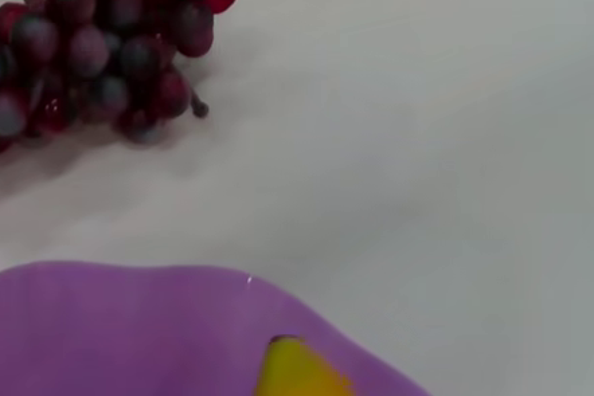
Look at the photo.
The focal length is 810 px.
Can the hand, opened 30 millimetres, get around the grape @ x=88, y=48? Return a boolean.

true

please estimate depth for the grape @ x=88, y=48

approx. 302 millimetres

